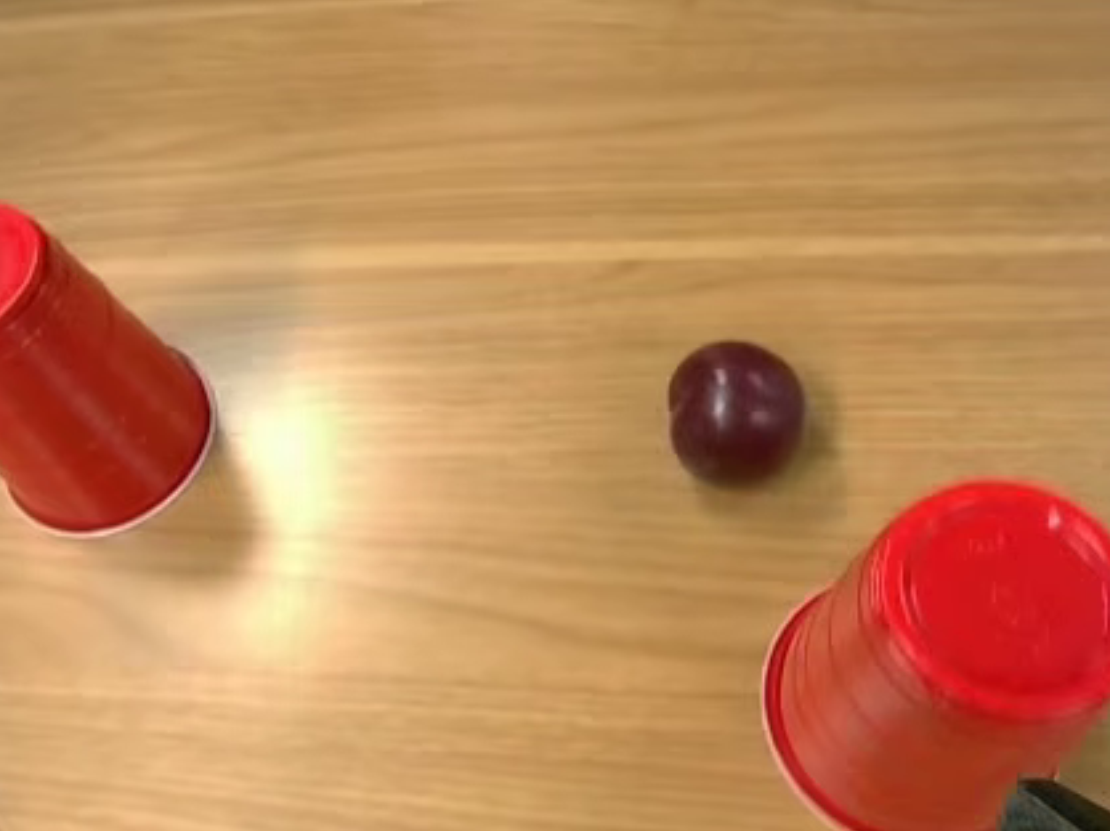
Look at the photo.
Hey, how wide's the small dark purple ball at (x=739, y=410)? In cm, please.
4.9 cm
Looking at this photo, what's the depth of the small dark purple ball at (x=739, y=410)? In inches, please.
14.3 in
